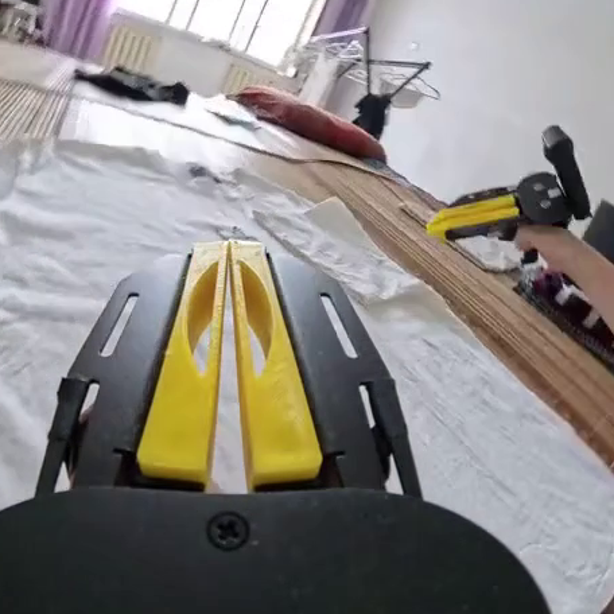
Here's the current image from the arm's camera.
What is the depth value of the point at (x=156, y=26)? 363.4 centimeters
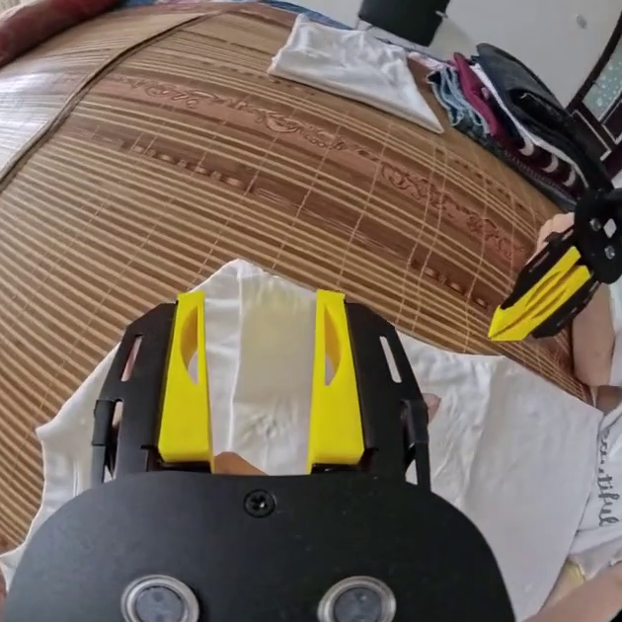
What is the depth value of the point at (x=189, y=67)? 33.5 centimeters
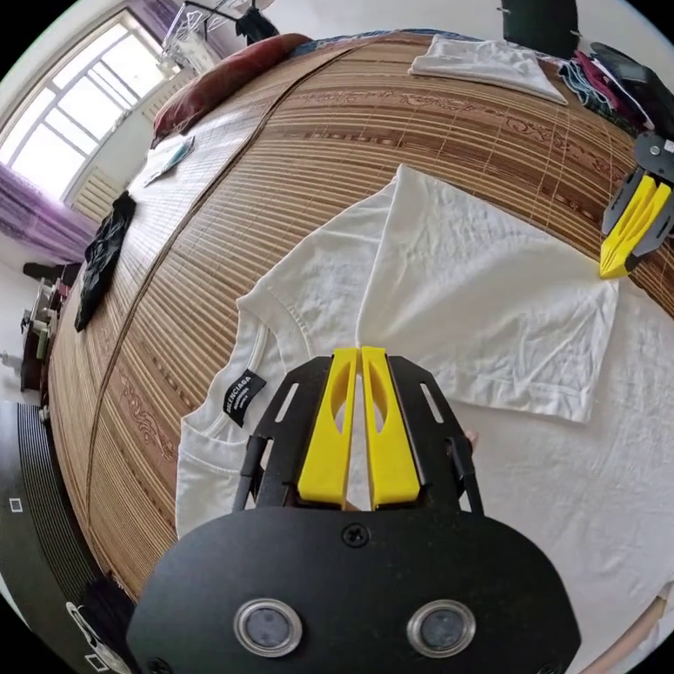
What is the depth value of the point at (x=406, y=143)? 32.3 centimeters
